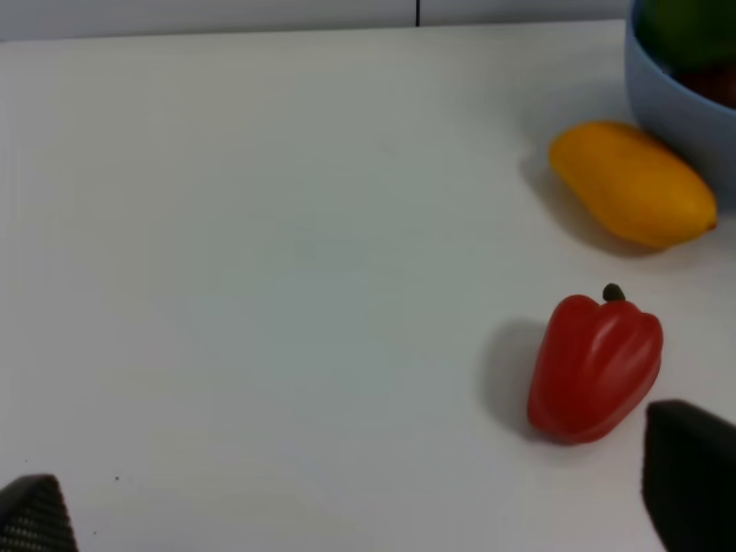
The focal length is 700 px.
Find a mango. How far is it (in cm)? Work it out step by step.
Position in the image: (631, 185)
Edges: (595, 220), (666, 149)
Apparent size = sqrt((666 - 595)^2 + (220 - 149)^2) = 100 px
Physical size ≈ 5.8 cm
Depth = focal length * physical size / apparent size = 700 * 5.8 / 100 = 40.6 cm
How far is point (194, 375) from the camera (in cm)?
36.0
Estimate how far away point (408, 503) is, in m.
0.318
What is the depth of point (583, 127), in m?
0.439
